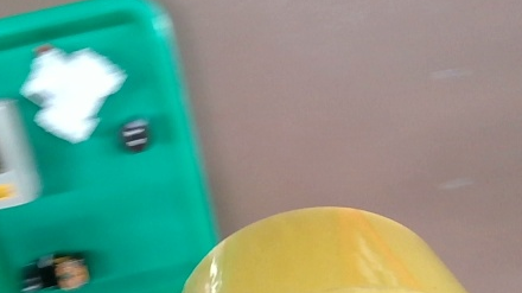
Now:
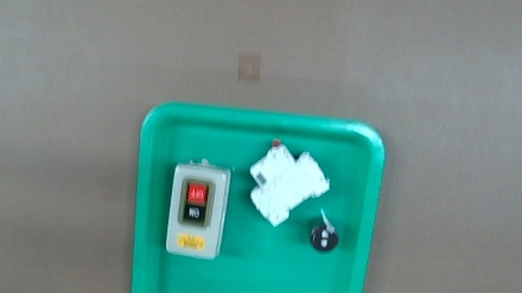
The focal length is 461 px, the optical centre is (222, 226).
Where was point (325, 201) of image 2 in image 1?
[130, 93]
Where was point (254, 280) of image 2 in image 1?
[94, 209]
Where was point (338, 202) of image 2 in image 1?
[144, 90]
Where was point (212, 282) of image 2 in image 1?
[52, 228]
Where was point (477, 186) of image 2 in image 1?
[279, 27]
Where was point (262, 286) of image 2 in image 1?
[105, 212]
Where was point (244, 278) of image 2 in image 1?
[83, 210]
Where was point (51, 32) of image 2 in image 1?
out of view
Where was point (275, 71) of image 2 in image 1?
out of view
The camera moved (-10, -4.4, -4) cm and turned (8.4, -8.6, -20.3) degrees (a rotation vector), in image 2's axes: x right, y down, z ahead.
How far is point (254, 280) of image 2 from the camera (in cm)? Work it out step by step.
Same point in image 1: (94, 209)
Lens distortion: small
Without the rotation = (94, 209) rotated by (-8.4, 8.6, 20.3) degrees = (167, 245)
Shift in x = 167 - 254 = -87 px
Pixels from centre = 167 - 222 = -55 px
Depth = (focal length * move right - pixels from centre * move ahead) / shift = (461 * (-10) - (-55) * (-4)) / (-87) = (-4610 - 220) / (-87) = -4830 / (-87) = 55.5 cm
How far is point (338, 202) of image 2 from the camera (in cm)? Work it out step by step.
Same point in image 1: (144, 90)
Lens distortion: small
Without the rotation = (144, 90) rotated by (-8.4, 8.6, 20.3) degrees = (252, 155)
Shift in x = 252 - 338 = -86 px
Pixels from centre = 252 - 222 = 30 px
Depth = (focal length * move right - pixels from centre * move ahead) / shift = (461 * (-10) - 30 * (-4)) / (-86) = (-4610 - (-120)) / (-86) = -4490 / (-86) = 52.2 cm
